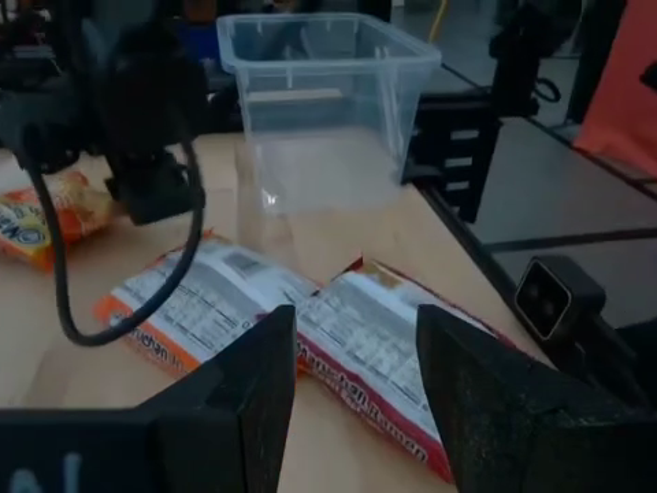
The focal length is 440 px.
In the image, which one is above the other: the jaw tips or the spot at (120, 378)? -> the jaw tips
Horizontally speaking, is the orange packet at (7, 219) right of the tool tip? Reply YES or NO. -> NO
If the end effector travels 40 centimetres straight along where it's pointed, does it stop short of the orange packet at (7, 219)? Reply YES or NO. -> NO
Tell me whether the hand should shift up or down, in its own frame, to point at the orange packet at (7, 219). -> down
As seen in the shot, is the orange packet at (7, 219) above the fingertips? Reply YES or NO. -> YES
